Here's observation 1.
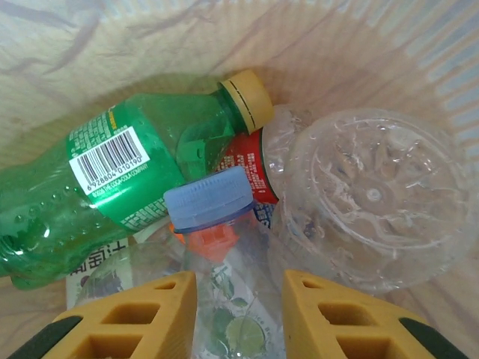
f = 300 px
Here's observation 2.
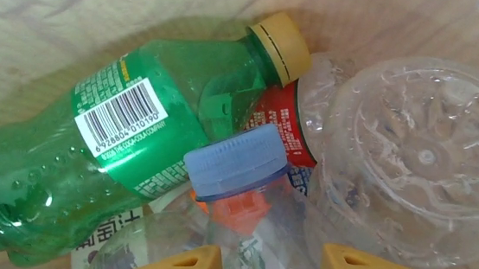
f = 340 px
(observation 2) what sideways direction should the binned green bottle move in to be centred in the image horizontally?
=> Right.
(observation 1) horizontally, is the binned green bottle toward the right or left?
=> Left.
